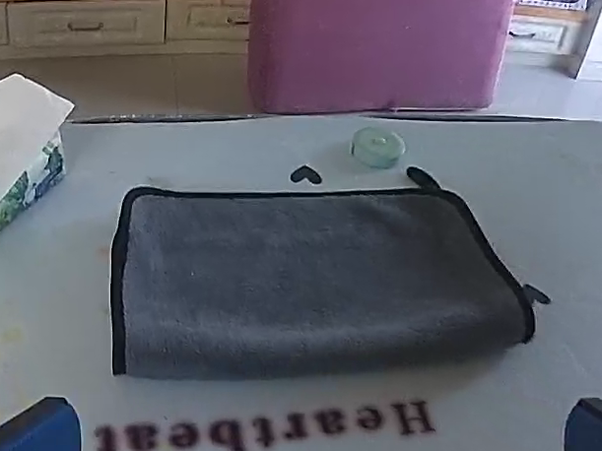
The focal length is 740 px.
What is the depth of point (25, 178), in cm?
54.1
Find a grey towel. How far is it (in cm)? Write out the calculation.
Location: (250, 282)
Opposite edges: (111, 283), (517, 283)
Apparent size = 517 − 111 = 406 px
Physical size ≈ 29.7 cm
Depth = focal length × physical size ÷ apparent size = 740 × 29.7 ÷ 406 = 54.1 cm
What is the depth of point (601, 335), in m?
0.561
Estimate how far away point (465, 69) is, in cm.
214.1
